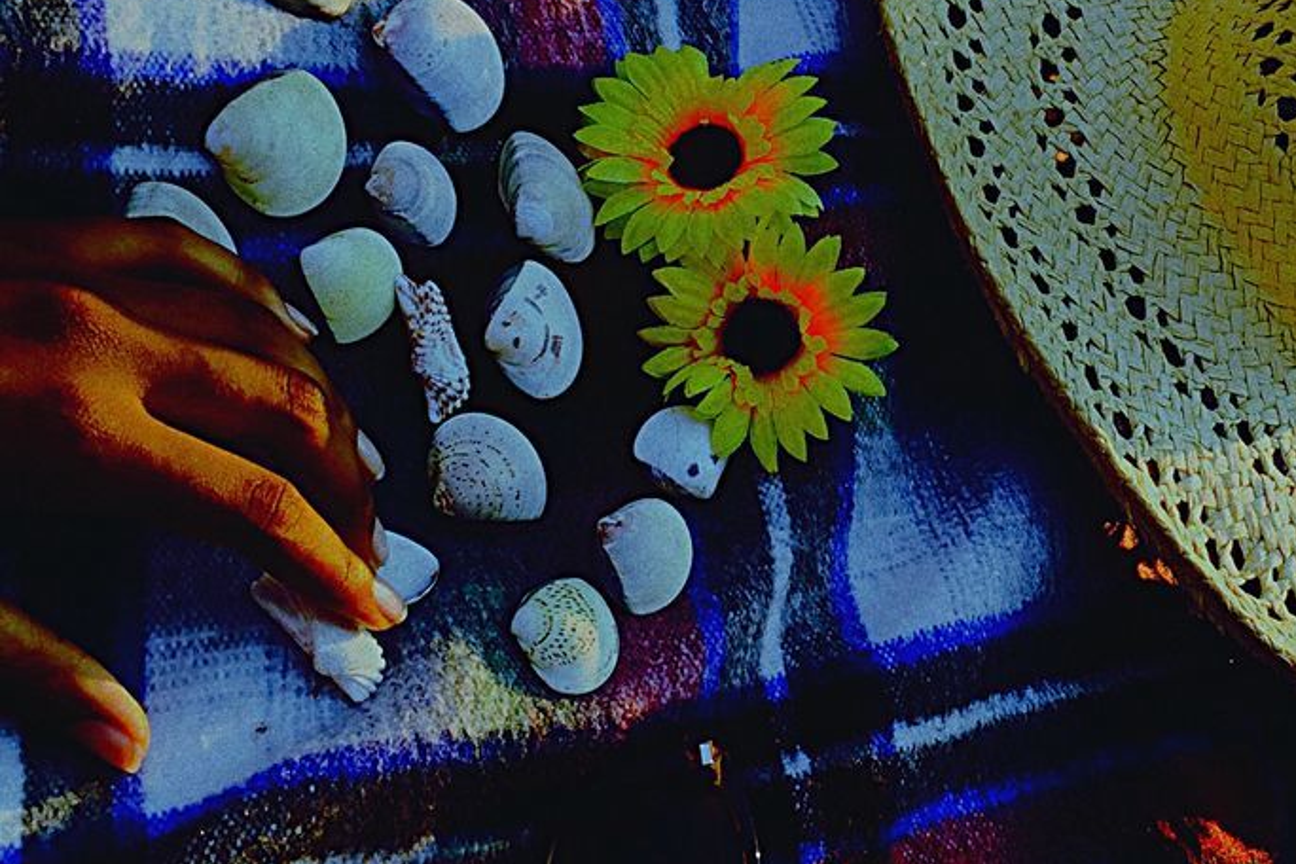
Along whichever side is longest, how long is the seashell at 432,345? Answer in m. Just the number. 0.038
